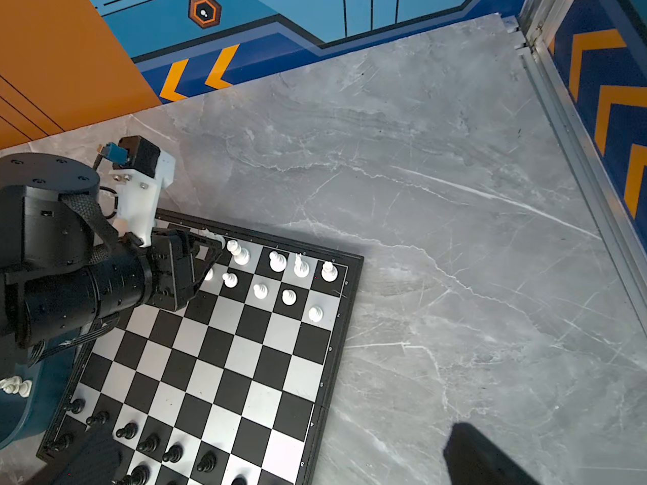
Q1. quick check: point (46, 112) or point (407, 165) closer to cam?
A1. Point (407, 165).

Q2. Please tell me the depth of point (533, 453) as seen from the camera. (in cm)
A2. 34.7 cm.

Q3. Work out how far point (533, 453) is from point (46, 112). (in cm)
A3. 80.6 cm.

